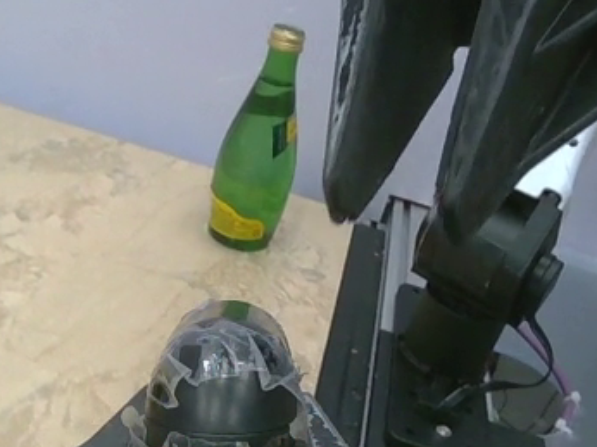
Prompt: what depth is the spot at (119, 0) at
Measure in inches.
Response: It's roughly 28.3 in from the lens.

Prompt: I wonder if the spot at (218, 347) is further away from the camera than the spot at (169, 30). Answer yes or no.
Response: No.

Prompt: Pick the nearer of the spot at (404, 371) and the spot at (335, 220).
Response: The nearer one is the spot at (335, 220).

Prompt: Find the distance between the spot at (76, 361) and the camera. Measure in inches.
Response: Close to 16.5 in.

